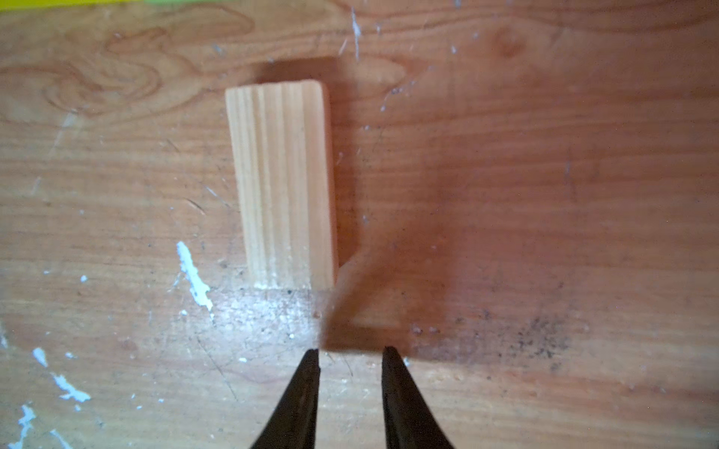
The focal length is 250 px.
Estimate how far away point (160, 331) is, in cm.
11.0
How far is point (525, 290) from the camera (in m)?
0.094
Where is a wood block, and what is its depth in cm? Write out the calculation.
Location: (278, 116)
Opposite edges: (238, 191), (333, 183)
Size in the image = √((333 − 238)² + (191 − 183)²) = 95 px
Actual size ≈ 3.1 cm
Depth = focal length × actual size ÷ size in the image = 250 × 3.1 ÷ 95 = 8.2 cm
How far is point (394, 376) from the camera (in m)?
0.078
